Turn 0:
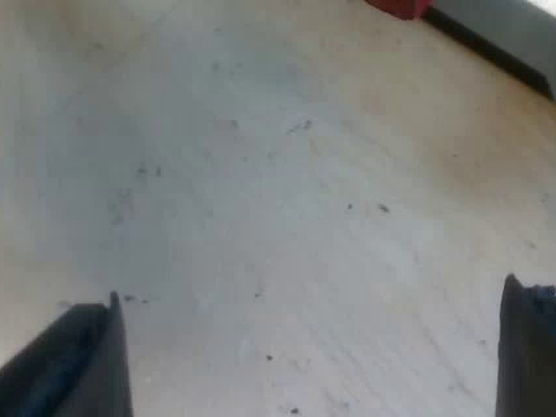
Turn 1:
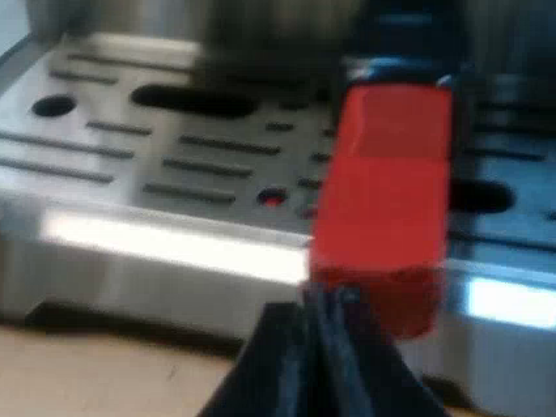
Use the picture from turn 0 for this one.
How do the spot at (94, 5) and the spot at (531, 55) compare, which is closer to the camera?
Pretty sure it's the spot at (531, 55).
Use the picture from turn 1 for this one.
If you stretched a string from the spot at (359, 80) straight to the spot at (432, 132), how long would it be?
roughly 21 mm
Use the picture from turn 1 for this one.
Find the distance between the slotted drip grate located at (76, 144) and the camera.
About 321 mm.
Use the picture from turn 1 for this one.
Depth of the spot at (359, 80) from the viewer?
About 155 mm.
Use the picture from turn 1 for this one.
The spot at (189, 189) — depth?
That's 294 mm.
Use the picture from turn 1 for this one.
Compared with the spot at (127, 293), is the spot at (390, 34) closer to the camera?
Yes.
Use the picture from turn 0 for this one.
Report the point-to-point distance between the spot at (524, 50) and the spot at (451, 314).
It comes to 104 mm.
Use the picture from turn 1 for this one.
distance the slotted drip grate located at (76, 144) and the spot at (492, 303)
174 mm
